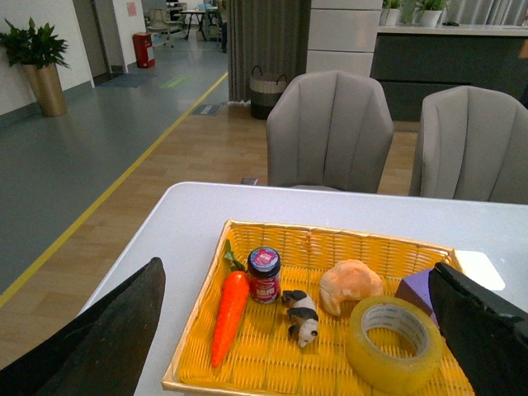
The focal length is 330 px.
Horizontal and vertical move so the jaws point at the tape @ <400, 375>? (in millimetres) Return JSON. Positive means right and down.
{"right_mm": 145, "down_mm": 281}
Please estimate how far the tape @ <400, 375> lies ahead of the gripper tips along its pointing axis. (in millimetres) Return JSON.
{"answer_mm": 141}
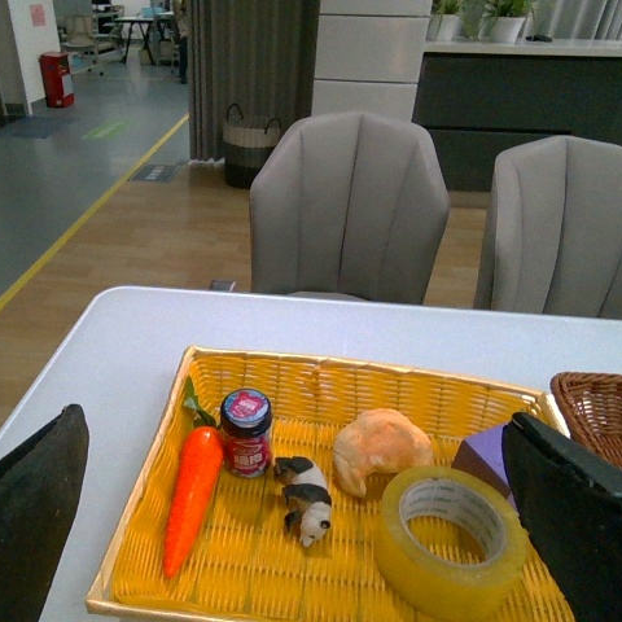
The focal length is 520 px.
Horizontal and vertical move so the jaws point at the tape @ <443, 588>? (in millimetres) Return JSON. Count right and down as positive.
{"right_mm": 136, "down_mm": 283}
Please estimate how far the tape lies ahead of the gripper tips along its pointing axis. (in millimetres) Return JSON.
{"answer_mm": 144}
